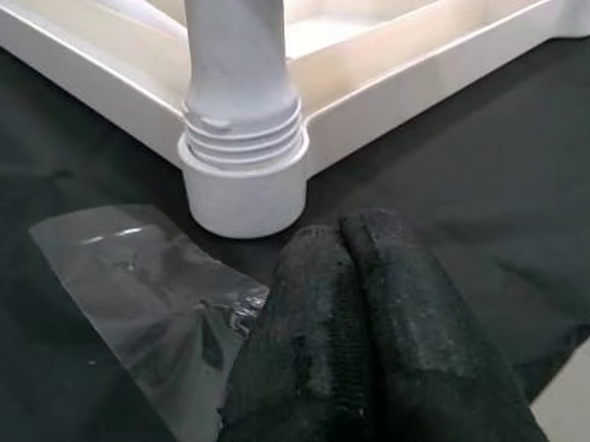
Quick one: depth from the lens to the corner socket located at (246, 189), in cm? It's about 23.8 cm away.
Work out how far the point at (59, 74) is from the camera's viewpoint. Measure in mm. 362 mm, roughly.
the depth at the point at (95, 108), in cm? About 34.3 cm.
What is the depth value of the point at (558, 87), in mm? Approximately 379 mm.
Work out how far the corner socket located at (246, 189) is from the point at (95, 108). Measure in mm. Best guess: 155 mm.
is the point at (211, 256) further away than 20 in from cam Nope.
